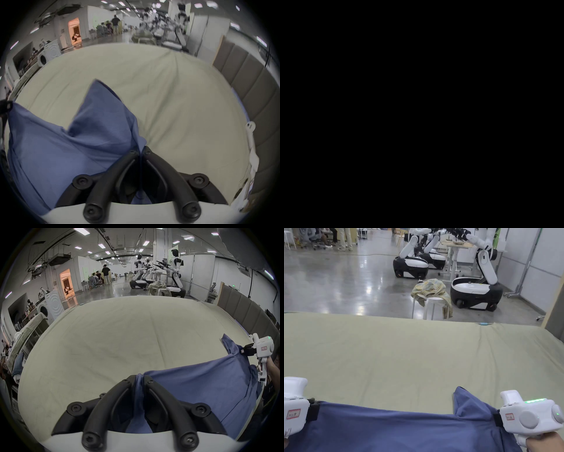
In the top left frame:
### Between the spot at pixel x=188, y=57 and the spot at pixel x=86, y=140, which is nearer the lens?
the spot at pixel x=86, y=140

### Now determine: the spot at pixel x=151, y=88 or the spot at pixel x=198, y=168, which is farther from the camera?
The farther one is the spot at pixel x=151, y=88.

### Let me know the depth of the spot at pixel x=180, y=66. Round it.
Roughly 34 cm.

### Looking at this photo, what's the depth of the spot at pixel x=177, y=75? Round it.
Roughly 27 cm.

### Guess how far the spot at pixel x=205, y=68 is from the lens. Round it.
It's roughly 41 cm from the lens.

